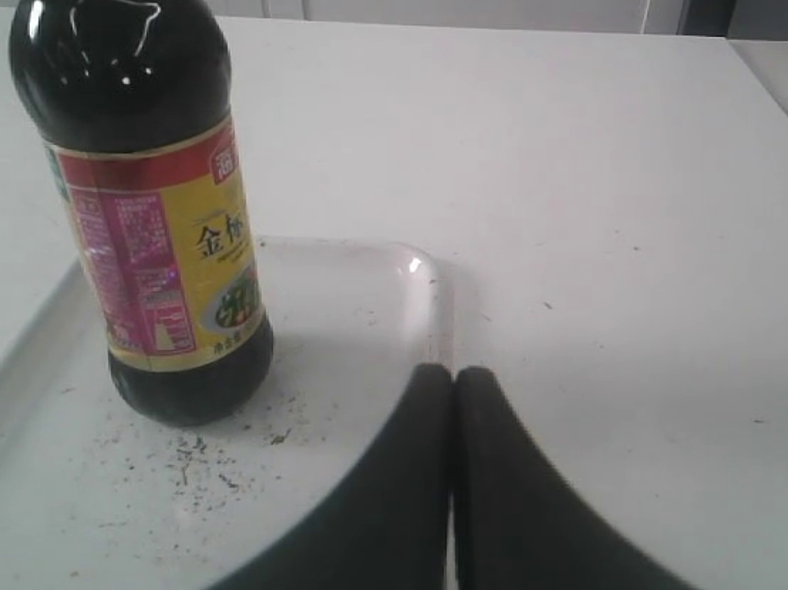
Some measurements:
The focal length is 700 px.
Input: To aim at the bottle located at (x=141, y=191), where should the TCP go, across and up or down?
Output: Adjust 10.0 cm left and 0.4 cm up.
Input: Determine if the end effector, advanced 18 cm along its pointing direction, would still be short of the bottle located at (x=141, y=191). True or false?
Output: false
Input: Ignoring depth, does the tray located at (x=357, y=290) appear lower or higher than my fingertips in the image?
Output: In the image, the tray located at (x=357, y=290) appears higher than the fingertips.
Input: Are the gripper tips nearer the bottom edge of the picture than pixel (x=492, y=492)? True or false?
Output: False.
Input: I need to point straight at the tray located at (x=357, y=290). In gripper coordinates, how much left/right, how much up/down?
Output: Go 4.8 cm left and 8.7 cm down.
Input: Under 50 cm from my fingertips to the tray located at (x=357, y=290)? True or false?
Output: true
